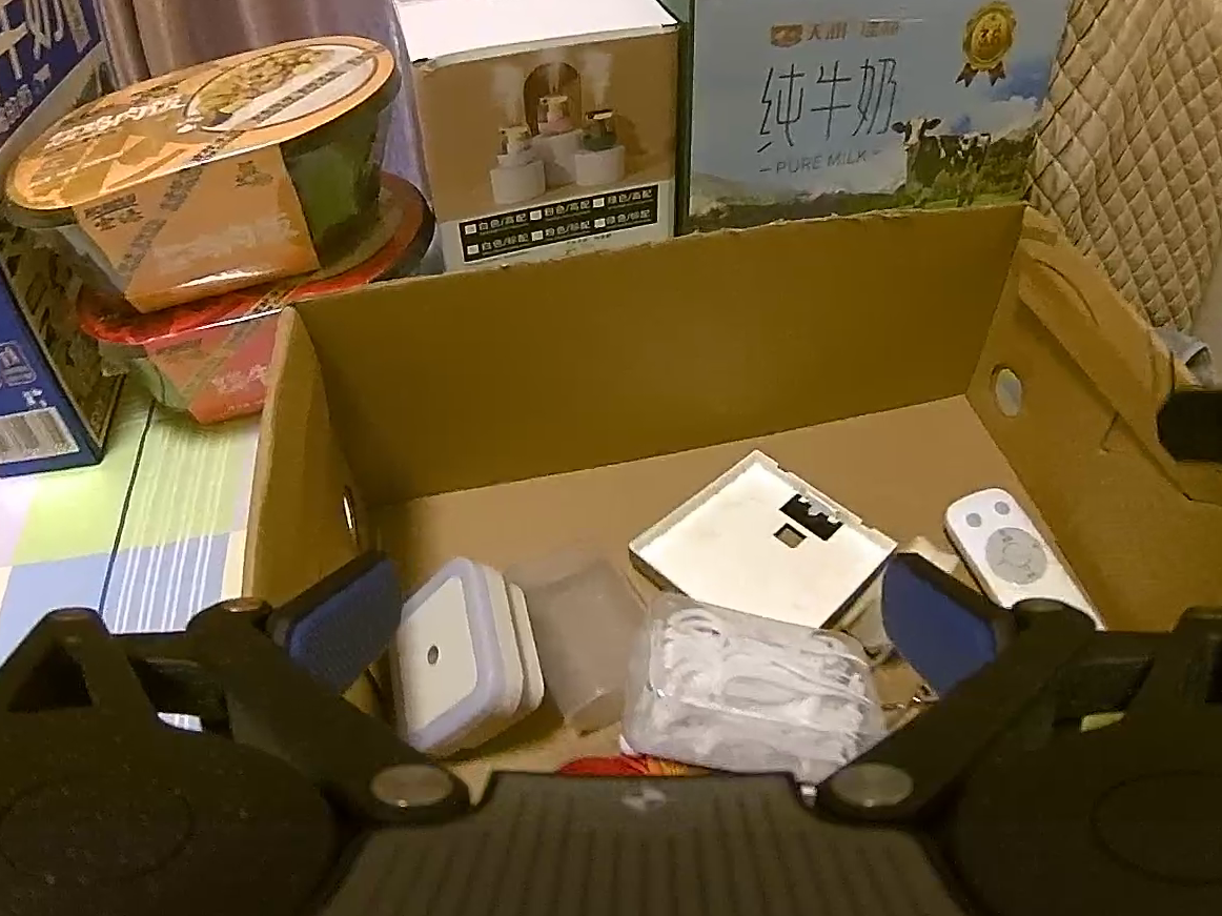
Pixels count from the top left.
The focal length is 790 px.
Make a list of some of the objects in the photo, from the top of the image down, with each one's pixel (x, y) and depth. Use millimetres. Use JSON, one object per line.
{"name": "instant noodle bowl", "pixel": [202, 181], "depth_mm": 288}
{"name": "instant noodle bowl", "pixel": [208, 360], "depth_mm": 358}
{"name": "white remote control", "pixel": [993, 534], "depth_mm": 335}
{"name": "clear plastic container", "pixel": [587, 617], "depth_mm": 326}
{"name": "white plastic case", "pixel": [465, 662], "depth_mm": 259}
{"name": "plastic bag of cables", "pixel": [710, 686], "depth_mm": 242}

